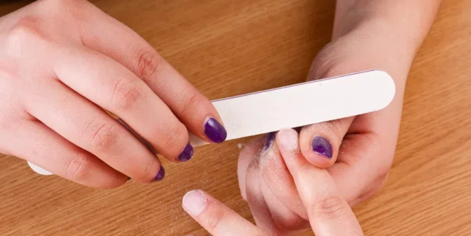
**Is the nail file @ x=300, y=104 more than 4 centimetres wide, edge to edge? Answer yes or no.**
no

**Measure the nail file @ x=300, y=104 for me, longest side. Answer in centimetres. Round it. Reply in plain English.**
close to 18 centimetres

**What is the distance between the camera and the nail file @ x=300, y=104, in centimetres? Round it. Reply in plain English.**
It's roughly 30 centimetres from the lens.

